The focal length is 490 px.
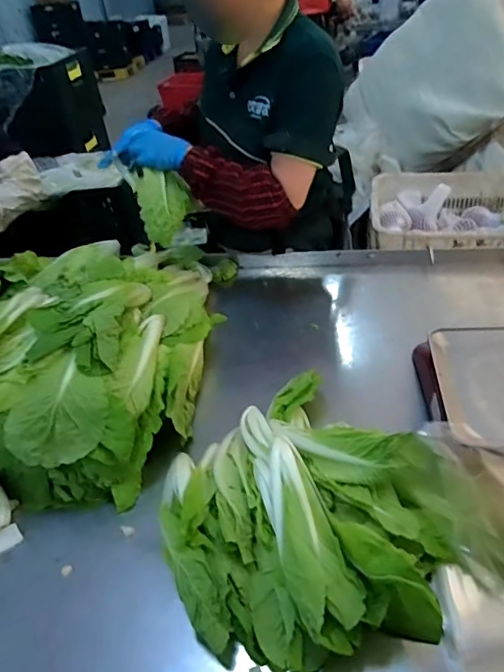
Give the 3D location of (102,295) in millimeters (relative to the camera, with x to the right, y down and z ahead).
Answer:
(-265, -71, 870)

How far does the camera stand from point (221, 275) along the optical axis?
3.907ft

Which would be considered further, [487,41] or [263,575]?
[487,41]

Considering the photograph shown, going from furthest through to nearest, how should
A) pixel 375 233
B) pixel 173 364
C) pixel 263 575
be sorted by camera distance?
pixel 375 233
pixel 173 364
pixel 263 575

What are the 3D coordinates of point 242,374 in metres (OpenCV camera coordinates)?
(-0.019, 0.081, 1.019)

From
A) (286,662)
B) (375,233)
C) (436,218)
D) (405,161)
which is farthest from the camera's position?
(405,161)

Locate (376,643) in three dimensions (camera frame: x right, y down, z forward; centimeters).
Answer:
(14.5, 35.8, 56.7)

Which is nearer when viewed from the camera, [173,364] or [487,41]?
[173,364]

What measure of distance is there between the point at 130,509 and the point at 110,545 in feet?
0.204

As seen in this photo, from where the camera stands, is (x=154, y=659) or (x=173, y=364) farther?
(x=173, y=364)

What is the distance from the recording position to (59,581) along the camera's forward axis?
66.6 cm

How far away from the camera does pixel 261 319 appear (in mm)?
1055

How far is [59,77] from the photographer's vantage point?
6.377ft

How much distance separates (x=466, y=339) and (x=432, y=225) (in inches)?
30.10

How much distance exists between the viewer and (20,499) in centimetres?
77.1

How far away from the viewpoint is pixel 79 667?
582 mm

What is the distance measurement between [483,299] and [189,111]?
813 millimetres

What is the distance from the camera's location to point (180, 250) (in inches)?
46.77

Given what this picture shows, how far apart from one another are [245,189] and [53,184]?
3.393ft

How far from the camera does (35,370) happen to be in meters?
0.755

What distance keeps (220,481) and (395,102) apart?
5.726 feet

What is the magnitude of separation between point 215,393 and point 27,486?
38.6 centimetres

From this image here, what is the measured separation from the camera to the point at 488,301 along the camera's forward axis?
1.013m
